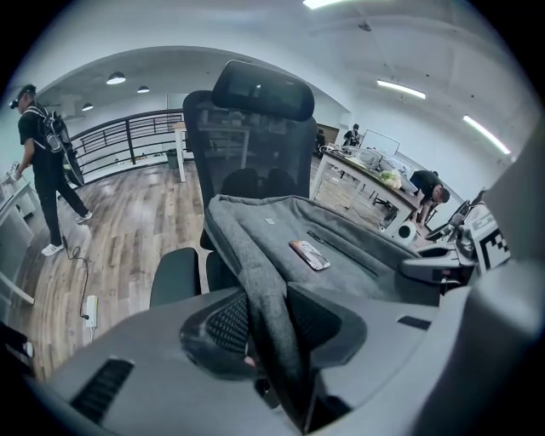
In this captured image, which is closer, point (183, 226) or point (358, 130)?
point (183, 226)

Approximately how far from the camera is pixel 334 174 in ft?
10.913

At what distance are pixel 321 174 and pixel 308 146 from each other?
2.128ft

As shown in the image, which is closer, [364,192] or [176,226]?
[176,226]

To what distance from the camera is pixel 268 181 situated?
468 mm

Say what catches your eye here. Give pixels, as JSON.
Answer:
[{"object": "bag", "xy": [341, 264]}]

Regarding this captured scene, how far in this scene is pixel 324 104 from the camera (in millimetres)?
3545

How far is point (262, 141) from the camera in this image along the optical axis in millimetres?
411

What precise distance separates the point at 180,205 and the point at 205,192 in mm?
1169

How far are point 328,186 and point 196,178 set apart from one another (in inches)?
96.65

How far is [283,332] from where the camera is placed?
0.078 metres

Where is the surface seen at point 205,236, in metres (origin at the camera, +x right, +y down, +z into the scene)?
(-0.227, 0.057, 0.404)

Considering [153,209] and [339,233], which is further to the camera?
[153,209]

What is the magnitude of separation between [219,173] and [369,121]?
5417 millimetres

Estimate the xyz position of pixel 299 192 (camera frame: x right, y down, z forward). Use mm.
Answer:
(115, -120, 543)

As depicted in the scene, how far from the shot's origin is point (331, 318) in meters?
0.058

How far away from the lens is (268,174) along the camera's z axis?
45.9 cm

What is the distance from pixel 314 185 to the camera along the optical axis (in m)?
1.160
